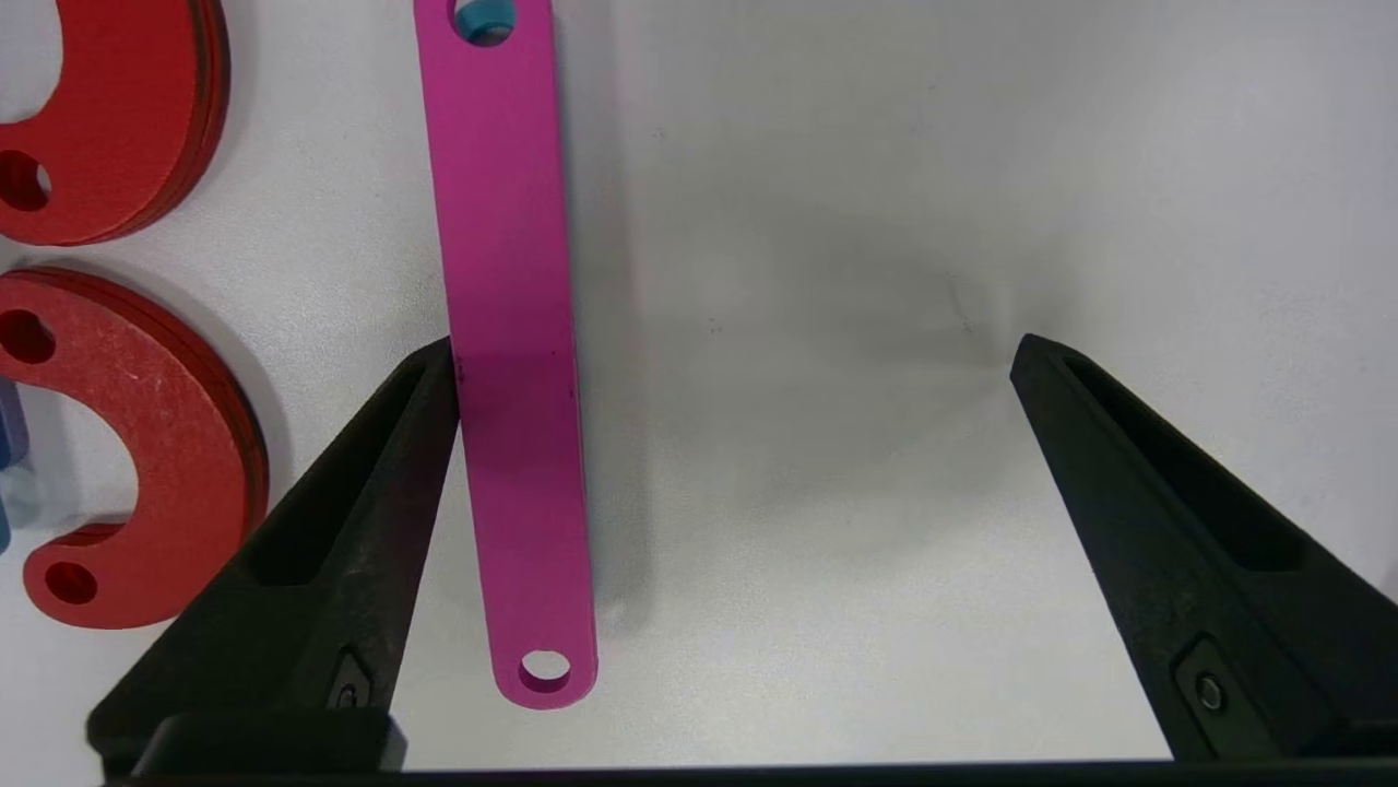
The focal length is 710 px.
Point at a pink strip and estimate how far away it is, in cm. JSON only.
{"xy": [487, 85], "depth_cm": 9.8}
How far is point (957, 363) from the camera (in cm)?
12.9
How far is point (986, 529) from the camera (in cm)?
13.9
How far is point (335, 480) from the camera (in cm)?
8.8
